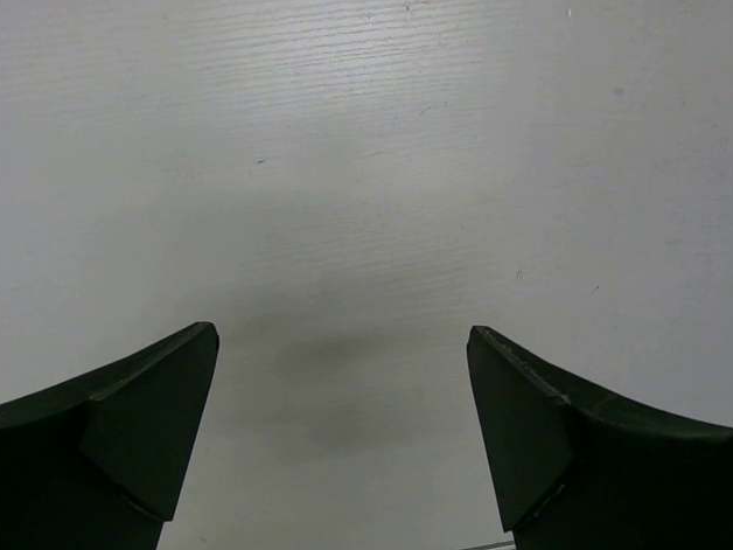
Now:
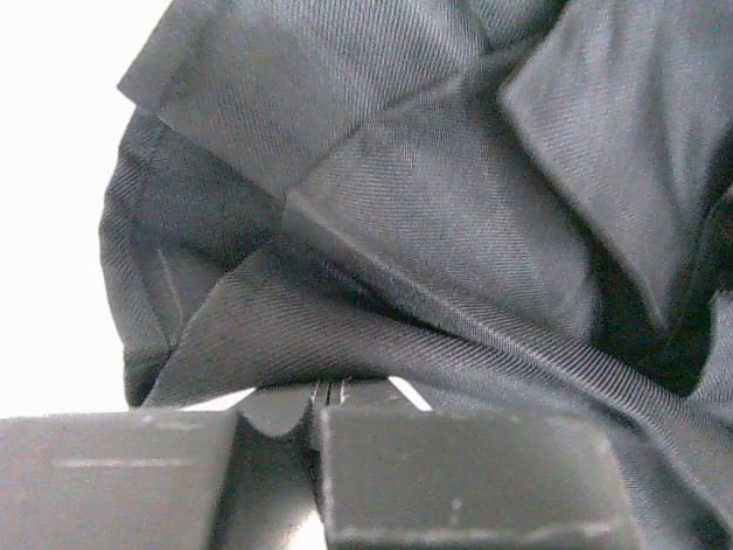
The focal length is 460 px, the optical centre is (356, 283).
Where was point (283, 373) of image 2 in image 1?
moved
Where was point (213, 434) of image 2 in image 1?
on the gripper
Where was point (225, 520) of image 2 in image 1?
on the gripper
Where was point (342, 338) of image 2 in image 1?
moved
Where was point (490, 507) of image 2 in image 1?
on the gripper
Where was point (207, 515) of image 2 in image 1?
on the gripper
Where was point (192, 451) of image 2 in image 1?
on the gripper
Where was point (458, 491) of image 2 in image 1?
on the gripper
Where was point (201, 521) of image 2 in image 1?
on the gripper
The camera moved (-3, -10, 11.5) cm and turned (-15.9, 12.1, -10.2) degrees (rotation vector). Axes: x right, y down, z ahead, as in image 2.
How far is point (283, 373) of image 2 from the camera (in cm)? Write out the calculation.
Match in image 1: it moved, so can't triangulate
Estimated depth ≈ 9.6 cm
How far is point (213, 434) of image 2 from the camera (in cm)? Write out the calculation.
Match in image 1: it moves with the camera, so can't triangulate
Estimated depth ≈ 3.5 cm
